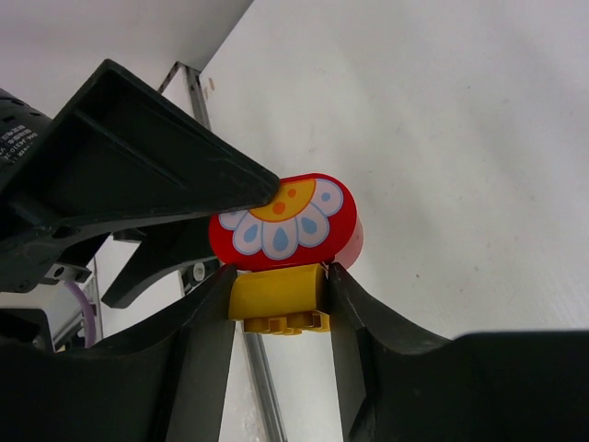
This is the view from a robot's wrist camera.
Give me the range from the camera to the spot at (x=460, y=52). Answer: ~30.3 cm
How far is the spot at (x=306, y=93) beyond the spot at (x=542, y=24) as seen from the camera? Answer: ~16.9 cm
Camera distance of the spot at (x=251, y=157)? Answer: ~49.5 cm
